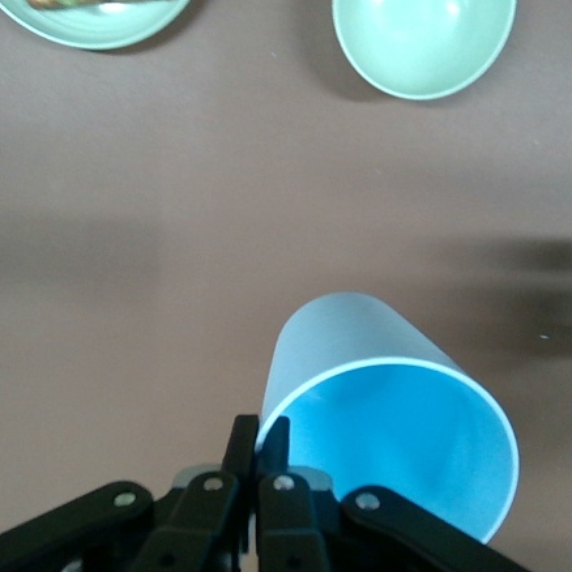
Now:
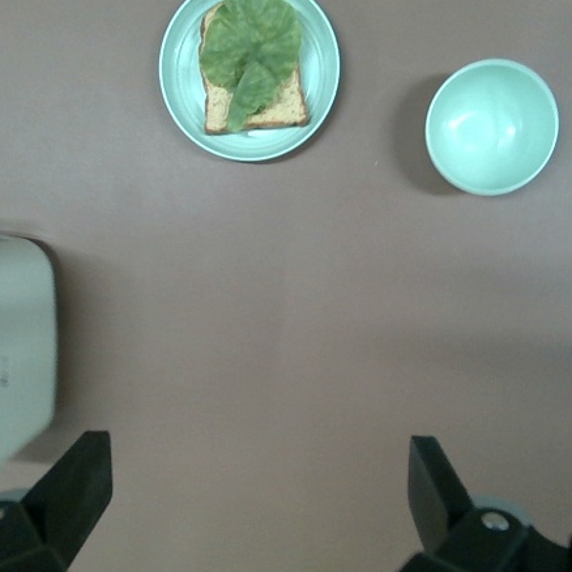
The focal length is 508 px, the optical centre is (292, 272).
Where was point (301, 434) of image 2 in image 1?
[191, 397]
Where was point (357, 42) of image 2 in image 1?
out of view
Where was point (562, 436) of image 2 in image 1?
[496, 393]
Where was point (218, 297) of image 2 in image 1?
[75, 234]
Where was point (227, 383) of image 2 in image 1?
[97, 340]
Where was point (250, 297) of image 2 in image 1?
[116, 234]
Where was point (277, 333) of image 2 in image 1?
[154, 279]
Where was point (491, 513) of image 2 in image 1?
on the gripper
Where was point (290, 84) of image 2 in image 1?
out of view
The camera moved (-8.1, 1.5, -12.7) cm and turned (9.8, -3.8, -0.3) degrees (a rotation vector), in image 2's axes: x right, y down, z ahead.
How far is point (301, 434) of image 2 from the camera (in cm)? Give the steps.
In image 1: (191, 397)
Lens distortion: small
Corrected for the turn = (191, 397) rotated by (-9.8, 3.8, 0.3) degrees = (220, 492)
Disparity in x = 220 - 301 = -81 px
Pixels from centre = 220 - 292 = -72 px
Depth = (focal length × move right - pixels from centre × move ahead) / disparity = (508 × (-8.1) - (-72) × (-12.7)) / (-81) = (-4114.8 - 914.4) / (-81) = -5029.2 / (-81) = 62.1 cm
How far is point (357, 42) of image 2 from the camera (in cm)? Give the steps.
In image 1: out of view, so can't triangulate
Depth by eye ≈ 56.4 cm
